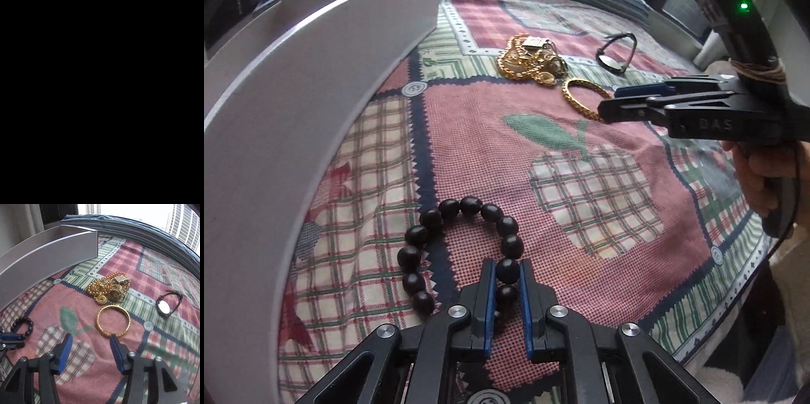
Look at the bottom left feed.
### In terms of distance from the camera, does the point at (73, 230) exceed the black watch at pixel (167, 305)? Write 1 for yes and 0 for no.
1

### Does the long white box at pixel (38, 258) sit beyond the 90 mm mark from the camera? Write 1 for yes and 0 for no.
1

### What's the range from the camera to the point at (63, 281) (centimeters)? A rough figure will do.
23 cm

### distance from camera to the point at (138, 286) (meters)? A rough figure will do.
0.23 m

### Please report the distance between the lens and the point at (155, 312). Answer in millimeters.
190 mm

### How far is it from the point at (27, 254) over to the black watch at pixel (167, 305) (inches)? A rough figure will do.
14 in

